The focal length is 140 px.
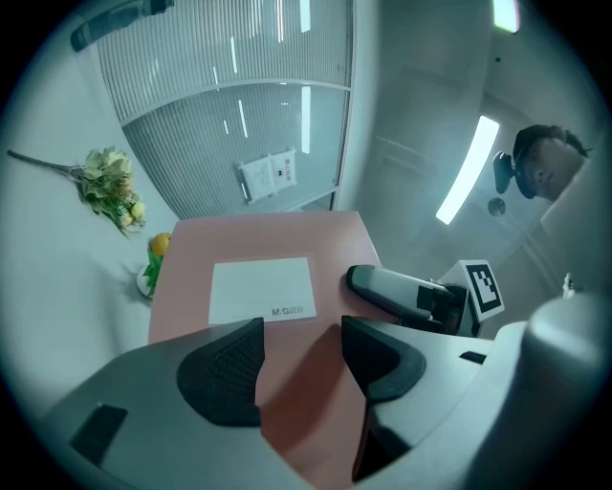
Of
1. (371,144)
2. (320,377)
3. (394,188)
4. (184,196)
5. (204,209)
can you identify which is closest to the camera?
(320,377)

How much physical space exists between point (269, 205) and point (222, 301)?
1.312 metres

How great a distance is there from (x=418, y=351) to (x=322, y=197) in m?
1.947

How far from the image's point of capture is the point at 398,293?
97 millimetres

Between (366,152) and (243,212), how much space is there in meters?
1.755

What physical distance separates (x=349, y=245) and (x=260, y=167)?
1135mm

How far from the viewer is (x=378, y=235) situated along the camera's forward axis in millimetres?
2641

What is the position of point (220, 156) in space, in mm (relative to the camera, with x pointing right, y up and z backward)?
(-550, 596, -773)

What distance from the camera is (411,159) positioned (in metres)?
1.394

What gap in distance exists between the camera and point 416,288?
0.315 ft

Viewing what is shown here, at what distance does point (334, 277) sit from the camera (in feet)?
0.351

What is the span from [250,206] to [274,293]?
123.1 centimetres

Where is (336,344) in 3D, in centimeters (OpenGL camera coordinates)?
(2.2, -6.8, -8.9)

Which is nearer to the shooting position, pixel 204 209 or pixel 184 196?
pixel 184 196

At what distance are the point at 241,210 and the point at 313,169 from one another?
804 millimetres

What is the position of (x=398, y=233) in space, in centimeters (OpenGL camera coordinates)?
(164.4, 25.2, -226.4)

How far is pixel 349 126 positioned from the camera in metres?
1.205

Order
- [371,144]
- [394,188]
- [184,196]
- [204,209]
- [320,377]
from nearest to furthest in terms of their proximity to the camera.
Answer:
[320,377]
[184,196]
[204,209]
[371,144]
[394,188]

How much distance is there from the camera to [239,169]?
0.920m

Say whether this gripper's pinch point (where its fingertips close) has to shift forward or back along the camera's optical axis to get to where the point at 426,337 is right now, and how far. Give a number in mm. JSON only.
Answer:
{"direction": "back", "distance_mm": 63}

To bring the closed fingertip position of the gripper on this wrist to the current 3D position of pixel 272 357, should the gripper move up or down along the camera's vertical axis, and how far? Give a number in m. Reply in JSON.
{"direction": "down", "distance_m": 0.023}

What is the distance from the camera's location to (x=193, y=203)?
2.775ft

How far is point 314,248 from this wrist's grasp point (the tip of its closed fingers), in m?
0.053

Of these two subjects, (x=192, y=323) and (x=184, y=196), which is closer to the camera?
(x=192, y=323)

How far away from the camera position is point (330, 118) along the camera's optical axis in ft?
3.432

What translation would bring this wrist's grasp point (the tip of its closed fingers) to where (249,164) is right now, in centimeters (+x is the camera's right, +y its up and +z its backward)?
(-41.1, 66.0, -81.7)

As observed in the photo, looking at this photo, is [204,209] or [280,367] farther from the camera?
[204,209]
